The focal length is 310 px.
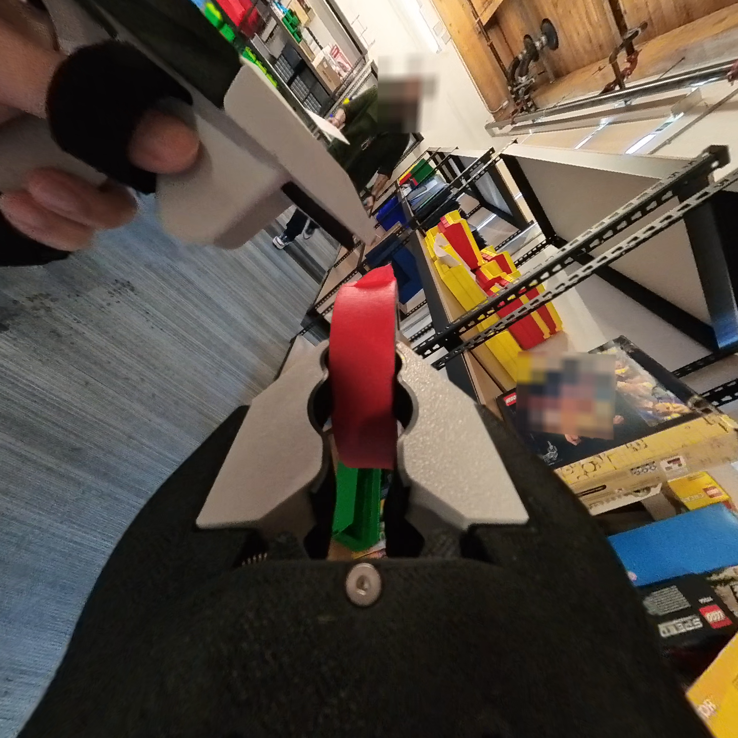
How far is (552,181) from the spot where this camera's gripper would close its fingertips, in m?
1.696

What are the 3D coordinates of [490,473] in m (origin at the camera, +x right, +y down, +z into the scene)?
(0.029, 0.025, 0.073)

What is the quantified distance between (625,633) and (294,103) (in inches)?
239.60

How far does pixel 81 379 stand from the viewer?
3.813 feet

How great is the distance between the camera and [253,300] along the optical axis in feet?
7.466

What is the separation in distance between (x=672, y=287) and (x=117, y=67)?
145.9 centimetres

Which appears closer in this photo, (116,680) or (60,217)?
(116,680)

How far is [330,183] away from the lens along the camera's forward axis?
0.366 ft

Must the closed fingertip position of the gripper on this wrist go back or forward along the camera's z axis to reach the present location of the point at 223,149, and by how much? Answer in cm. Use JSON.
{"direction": "back", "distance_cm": 4.8}

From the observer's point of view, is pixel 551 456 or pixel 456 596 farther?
pixel 551 456

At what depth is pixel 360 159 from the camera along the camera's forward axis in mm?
2618

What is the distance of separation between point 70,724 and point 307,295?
10.209 feet

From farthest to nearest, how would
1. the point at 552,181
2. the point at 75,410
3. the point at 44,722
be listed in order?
the point at 552,181 → the point at 75,410 → the point at 44,722

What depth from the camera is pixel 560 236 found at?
5.862 feet

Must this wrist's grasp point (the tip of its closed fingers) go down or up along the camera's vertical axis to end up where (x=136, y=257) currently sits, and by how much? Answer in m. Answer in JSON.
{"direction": "up", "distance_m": 0.584}

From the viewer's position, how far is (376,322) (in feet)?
0.393

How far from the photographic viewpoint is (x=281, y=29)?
430.7cm

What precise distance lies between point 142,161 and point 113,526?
4.329ft

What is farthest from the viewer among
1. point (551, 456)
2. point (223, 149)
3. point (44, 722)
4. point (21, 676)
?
point (21, 676)

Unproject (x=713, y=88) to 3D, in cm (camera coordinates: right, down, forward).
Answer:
(254.9, -207.7, 229.1)

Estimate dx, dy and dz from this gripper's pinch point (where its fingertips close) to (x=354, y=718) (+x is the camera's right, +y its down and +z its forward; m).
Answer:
(0.000, 0.056, -0.115)

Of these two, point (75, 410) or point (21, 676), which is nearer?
point (21, 676)

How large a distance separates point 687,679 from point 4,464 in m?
1.546

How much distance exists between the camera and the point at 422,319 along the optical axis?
2.525 metres

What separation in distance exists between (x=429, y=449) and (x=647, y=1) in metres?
4.632

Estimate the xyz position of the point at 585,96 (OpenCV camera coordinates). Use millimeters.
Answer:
(2475, -3116, 3537)

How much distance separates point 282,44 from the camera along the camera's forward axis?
4.506 m
